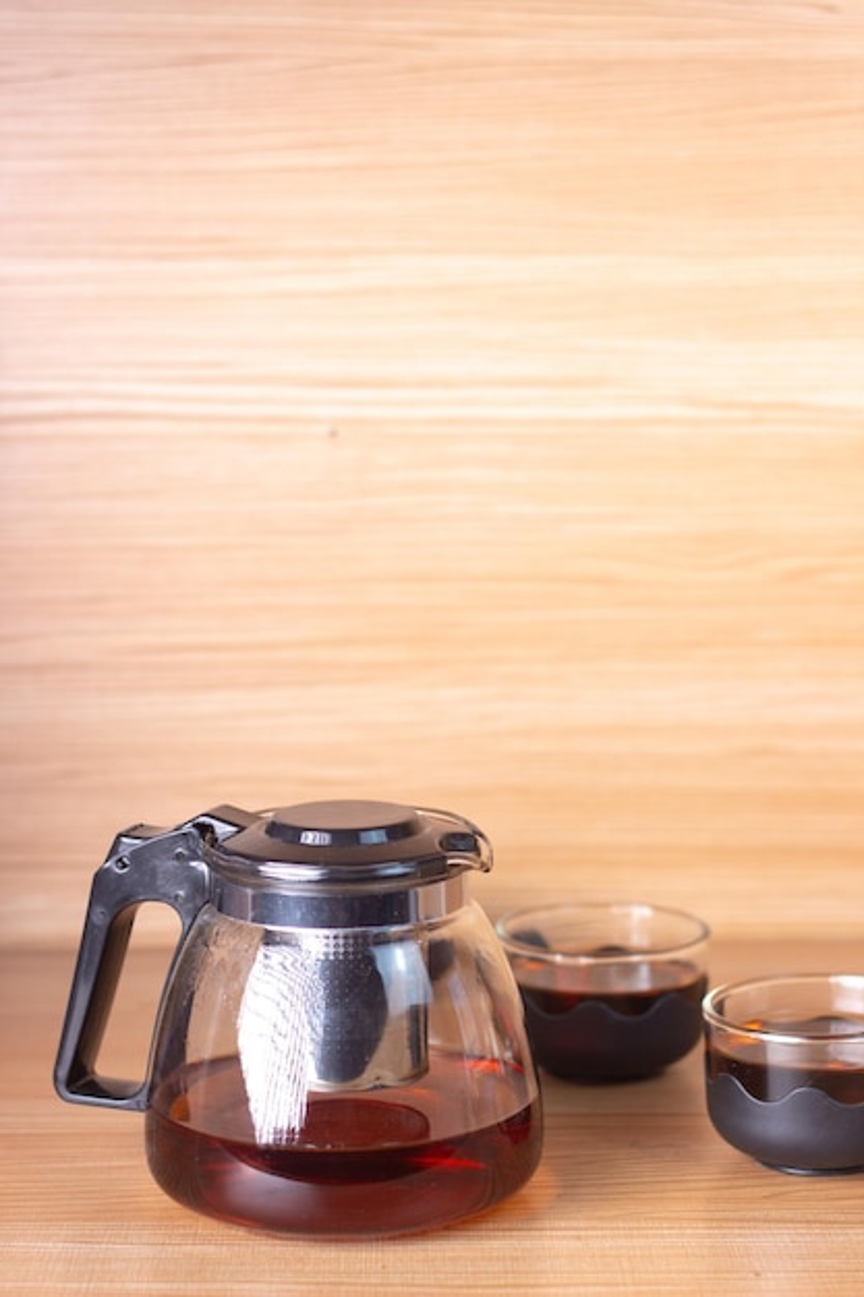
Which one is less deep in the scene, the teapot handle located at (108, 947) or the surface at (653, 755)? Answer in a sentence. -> The teapot handle located at (108, 947) is nearer the lens.
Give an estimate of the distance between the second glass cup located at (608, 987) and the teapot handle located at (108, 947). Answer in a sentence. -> That's roughly 20.7 cm.
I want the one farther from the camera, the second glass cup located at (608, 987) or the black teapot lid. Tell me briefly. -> the second glass cup
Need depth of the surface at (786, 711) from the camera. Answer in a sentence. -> It's 107.4 cm away.
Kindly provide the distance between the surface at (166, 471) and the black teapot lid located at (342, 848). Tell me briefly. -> About 32.3 cm.
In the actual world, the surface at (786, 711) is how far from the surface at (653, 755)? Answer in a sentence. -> I get 6.2 cm.
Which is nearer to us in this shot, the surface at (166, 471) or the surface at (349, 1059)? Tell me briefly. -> Should be the surface at (349, 1059).
